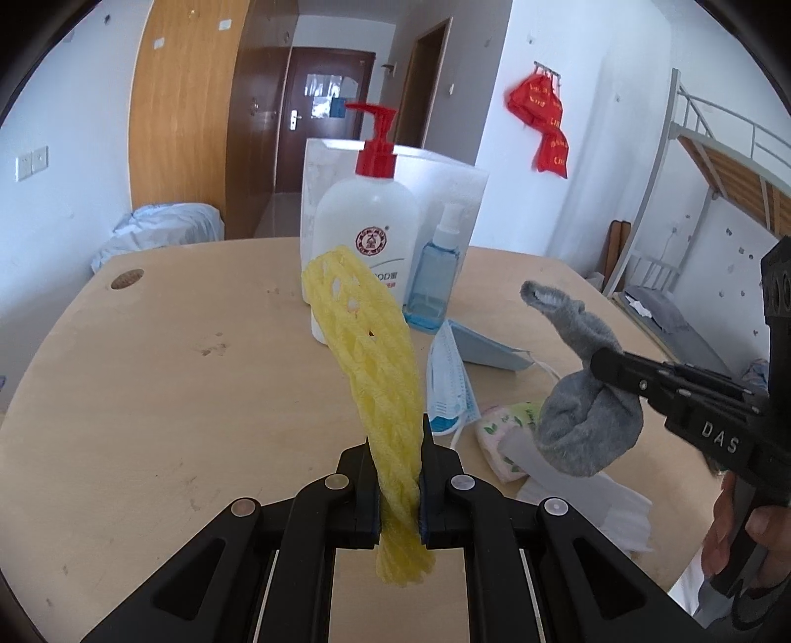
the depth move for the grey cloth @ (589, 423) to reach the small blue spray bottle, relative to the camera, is farther
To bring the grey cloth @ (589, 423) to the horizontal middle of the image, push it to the left.
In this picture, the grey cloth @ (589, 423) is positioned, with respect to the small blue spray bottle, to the right.
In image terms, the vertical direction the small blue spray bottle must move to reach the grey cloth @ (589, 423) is down.
